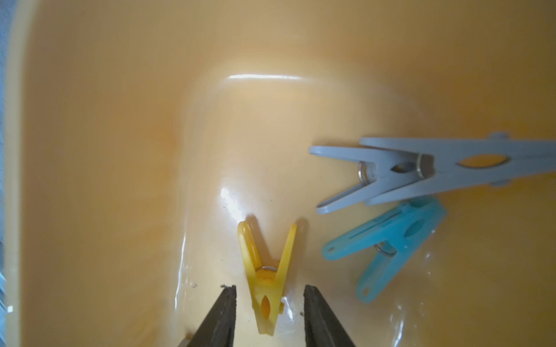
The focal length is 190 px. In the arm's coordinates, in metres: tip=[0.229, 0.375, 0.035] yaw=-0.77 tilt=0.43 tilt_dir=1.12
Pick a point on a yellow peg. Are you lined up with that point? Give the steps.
Yellow peg: pixel (264, 288)
Where the gripper would land: (272, 287)
Error right in the image: about -0.004 m
Error up in the image: about -0.001 m
Image right, in the arm's axes = (cos(yaw), sin(yaw)) = (cos(-0.77), sin(-0.77)) = (0.718, -0.696)
Image up, in the arm's axes = (-sin(yaw), cos(yaw)) = (0.696, 0.718)
Move = error right * image right + error up * image up = -0.004 * (0.718, -0.696) + (-0.001) * (0.696, 0.718) = (-0.004, 0.002) m
New position = tip + move = (0.229, 0.375) + (-0.004, 0.002) = (0.225, 0.377) m
Distance to move = sqrt((-0.004)^2 + 0.002^2) = 0.004 m
Lined up (within 0.02 m)? 0.004 < 0.02, so yes
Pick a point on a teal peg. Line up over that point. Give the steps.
Teal peg: pixel (390, 243)
Where the gripper would land: (272, 287)
Error right in the image: about 0.056 m
Error up in the image: about 0.025 m
Image right, in the arm's axes = (cos(yaw), sin(yaw)) = (cos(-0.77), sin(-0.77)) = (0.718, -0.696)
Image up, in the arm's axes = (-sin(yaw), cos(yaw)) = (0.696, 0.718)
Move = error right * image right + error up * image up = 0.056 * (0.718, -0.696) + 0.025 * (0.696, 0.718) = (0.058, -0.021) m
New position = tip + move = (0.229, 0.375) + (0.058, -0.021) = (0.287, 0.354) m
Distance to move = sqrt(0.058^2 + (-0.021)^2) = 0.062 m
Lined up before the move (within 0.02 m)? 0.062 >= 0.02, so no
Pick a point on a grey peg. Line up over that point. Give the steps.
Grey peg: pixel (421, 168)
Where the gripper would land: (272, 287)
Error right in the image: about 0.065 m
Error up in the image: about 0.057 m
Image right, in the arm's axes = (cos(yaw), sin(yaw)) = (cos(-0.77), sin(-0.77)) = (0.718, -0.696)
Image up, in the arm's axes = (-sin(yaw), cos(yaw)) = (0.696, 0.718)
Move = error right * image right + error up * image up = 0.065 * (0.718, -0.696) + 0.057 * (0.696, 0.718) = (0.086, -0.004) m
New position = tip + move = (0.229, 0.375) + (0.086, -0.004) = (0.315, 0.371) m
Distance to move = sqrt(0.086^2 + (-0.004)^2) = 0.086 m
Lined up before the move (within 0.02 m)? 0.086 >= 0.02, so no
